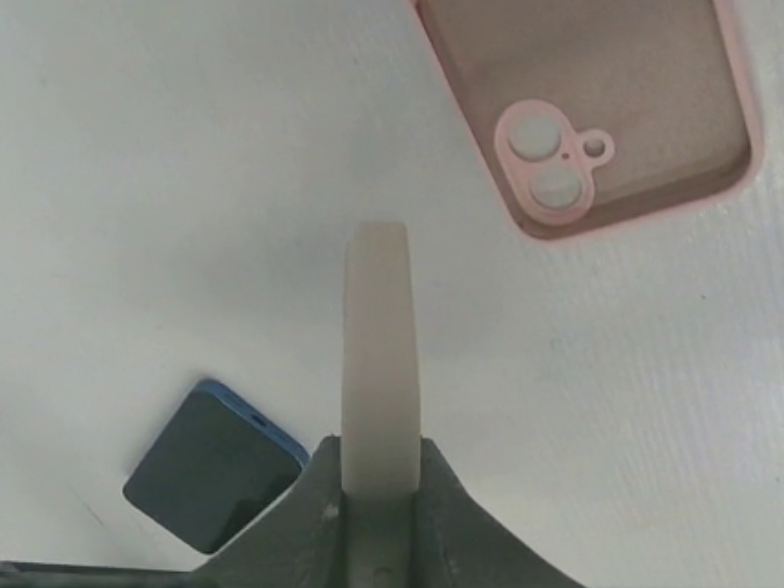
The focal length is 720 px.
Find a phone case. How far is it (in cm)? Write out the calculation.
Position in the image: (582, 33)
Endpoints: (448, 82), (730, 12)
Size in pixels = √((730 − 448)² + (82 − 12)²) = 291 px
Real size ≈ 7.7 cm
Depth = focal length × real size / size in pixels = 720 × 7.7 / 291 = 19.1 cm
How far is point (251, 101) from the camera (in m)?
0.24
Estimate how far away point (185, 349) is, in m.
0.35
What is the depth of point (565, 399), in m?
0.28
